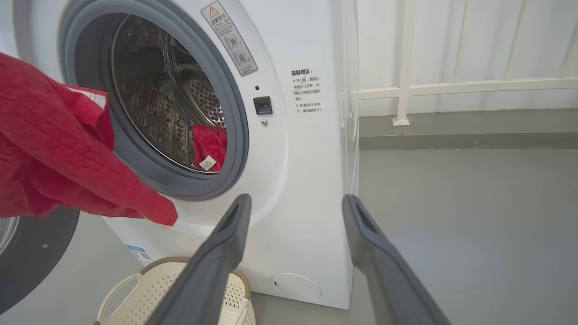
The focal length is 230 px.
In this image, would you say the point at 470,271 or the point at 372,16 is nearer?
the point at 470,271

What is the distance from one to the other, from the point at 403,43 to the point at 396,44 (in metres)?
0.035

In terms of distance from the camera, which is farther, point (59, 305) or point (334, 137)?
point (59, 305)

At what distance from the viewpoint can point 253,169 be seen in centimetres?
34.3

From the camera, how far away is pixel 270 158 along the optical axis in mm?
321

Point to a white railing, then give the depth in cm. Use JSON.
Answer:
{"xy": [457, 84], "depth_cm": 85.6}

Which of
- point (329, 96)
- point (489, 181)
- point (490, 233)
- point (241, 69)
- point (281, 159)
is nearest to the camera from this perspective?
point (329, 96)

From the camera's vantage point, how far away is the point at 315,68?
22.5 centimetres

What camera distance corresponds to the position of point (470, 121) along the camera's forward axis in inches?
36.19

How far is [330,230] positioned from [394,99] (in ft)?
2.842

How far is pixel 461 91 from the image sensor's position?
0.860 meters

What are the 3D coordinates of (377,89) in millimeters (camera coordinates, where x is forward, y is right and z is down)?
(946, 372, -306)

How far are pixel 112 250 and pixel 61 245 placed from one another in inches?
15.60

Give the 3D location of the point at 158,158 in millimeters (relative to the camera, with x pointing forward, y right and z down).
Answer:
(481, -278, -9)

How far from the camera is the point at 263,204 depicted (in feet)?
1.199

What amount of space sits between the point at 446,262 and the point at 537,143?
682 millimetres

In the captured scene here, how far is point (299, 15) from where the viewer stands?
0.205 m

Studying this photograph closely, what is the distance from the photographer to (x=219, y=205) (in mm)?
408
